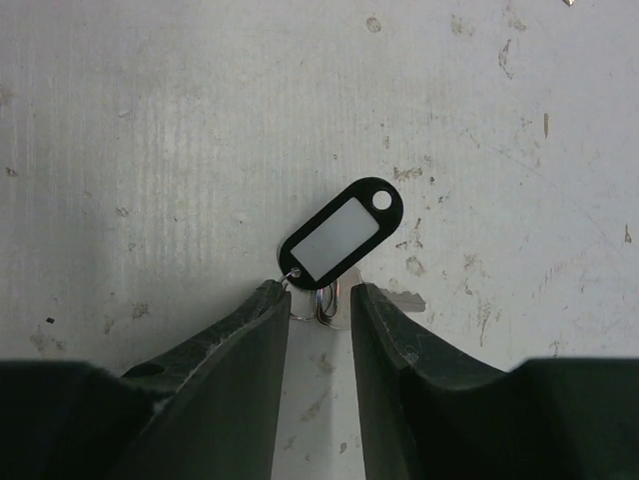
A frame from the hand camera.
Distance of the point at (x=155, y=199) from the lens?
0.136 metres
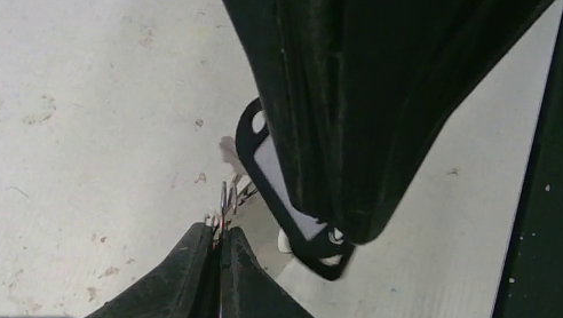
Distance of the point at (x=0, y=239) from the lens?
0.296 metres
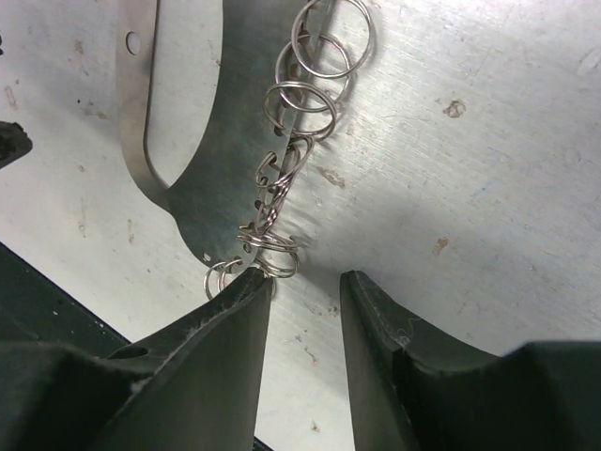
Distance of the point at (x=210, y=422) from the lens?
0.068 metres
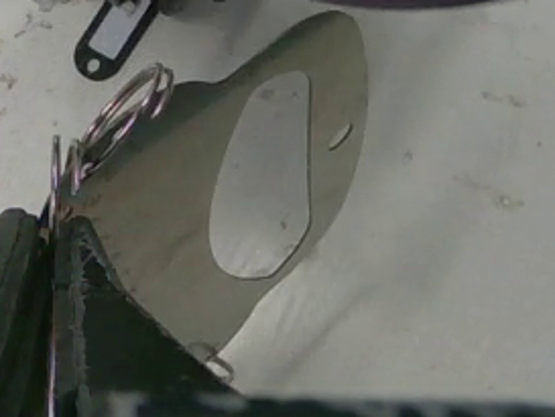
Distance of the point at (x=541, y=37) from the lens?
0.340 metres
